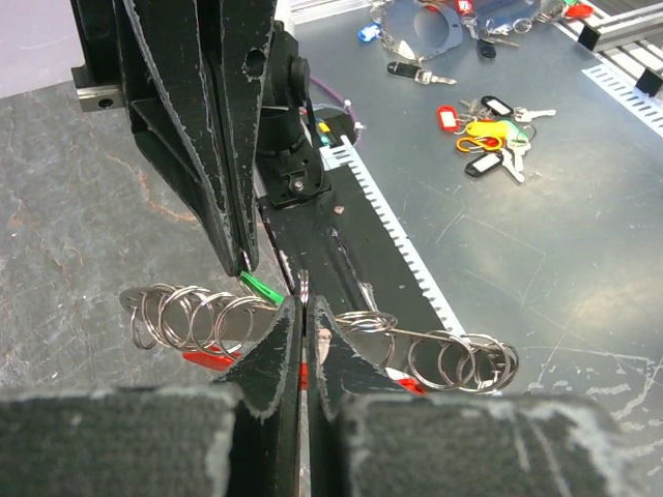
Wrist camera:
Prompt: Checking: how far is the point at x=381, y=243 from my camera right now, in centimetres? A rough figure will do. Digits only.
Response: 46

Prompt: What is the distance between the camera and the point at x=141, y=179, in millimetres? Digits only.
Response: 522

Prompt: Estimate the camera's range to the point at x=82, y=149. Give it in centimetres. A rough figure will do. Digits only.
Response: 56

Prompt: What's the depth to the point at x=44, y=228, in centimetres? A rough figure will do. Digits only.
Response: 48

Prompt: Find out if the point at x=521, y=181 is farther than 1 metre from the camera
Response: no

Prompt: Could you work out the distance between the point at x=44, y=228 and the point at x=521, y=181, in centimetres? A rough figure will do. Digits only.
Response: 53

